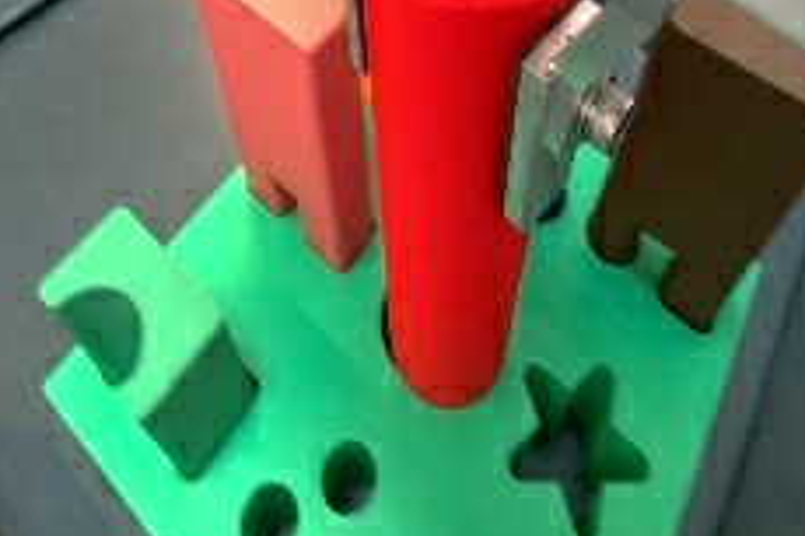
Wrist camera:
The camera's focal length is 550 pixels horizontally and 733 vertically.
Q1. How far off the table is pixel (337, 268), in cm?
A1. 5.2

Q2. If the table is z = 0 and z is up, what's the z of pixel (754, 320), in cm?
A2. 0.0

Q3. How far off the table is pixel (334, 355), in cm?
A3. 4.9

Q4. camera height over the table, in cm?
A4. 26.6

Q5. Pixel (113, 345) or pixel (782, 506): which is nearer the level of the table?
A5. pixel (782, 506)

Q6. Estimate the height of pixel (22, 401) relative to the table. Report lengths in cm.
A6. 0.0

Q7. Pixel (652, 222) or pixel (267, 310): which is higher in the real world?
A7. pixel (652, 222)

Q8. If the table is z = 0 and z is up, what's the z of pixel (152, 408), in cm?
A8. 9.9

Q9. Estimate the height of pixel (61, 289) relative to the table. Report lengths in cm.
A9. 9.9

